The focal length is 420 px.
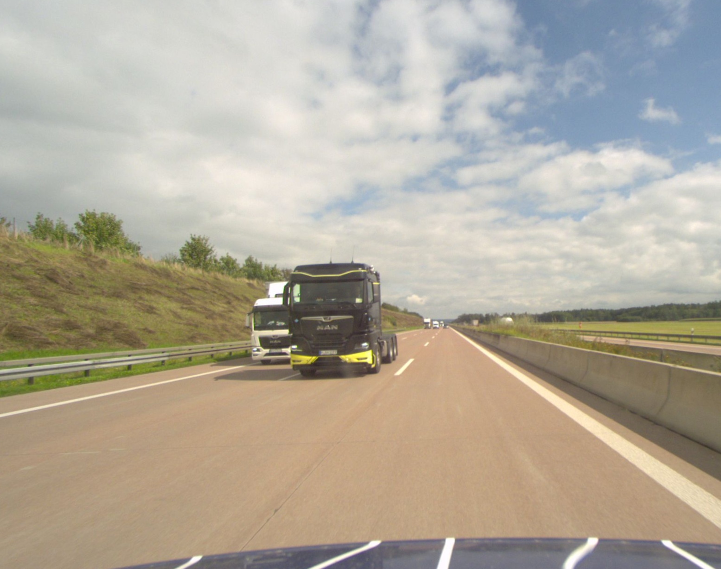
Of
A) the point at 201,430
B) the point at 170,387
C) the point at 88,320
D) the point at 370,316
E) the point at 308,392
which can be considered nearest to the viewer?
the point at 201,430

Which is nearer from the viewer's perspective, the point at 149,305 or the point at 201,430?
the point at 201,430

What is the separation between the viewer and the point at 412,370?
48.4 ft

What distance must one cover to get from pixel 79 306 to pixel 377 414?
24817mm

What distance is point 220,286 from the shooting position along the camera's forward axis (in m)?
50.5

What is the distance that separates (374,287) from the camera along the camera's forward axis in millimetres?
13077

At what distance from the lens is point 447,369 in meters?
14.5

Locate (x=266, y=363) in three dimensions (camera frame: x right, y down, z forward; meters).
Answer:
(-4.02, 3.75, 20.54)

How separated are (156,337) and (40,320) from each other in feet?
20.0

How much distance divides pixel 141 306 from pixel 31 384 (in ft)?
50.1

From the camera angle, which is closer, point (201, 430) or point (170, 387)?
point (201, 430)

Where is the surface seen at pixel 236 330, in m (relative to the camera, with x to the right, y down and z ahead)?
(-9.92, 4.09, 38.87)

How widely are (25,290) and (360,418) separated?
24.4m

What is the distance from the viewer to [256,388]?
1279 cm

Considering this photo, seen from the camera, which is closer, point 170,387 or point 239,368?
point 170,387

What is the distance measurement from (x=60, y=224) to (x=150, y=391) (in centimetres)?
3987

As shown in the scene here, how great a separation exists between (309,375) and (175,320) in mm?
22356

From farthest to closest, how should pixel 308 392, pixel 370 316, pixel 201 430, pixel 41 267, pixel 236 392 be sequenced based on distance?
pixel 41 267 > pixel 370 316 > pixel 236 392 > pixel 308 392 > pixel 201 430

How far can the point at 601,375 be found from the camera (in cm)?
758

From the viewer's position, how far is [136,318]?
1187 inches

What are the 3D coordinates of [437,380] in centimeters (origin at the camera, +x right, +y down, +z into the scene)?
(229, 279, 1187)

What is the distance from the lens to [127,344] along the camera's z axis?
25.7 m

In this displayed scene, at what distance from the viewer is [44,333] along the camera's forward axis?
22.5m
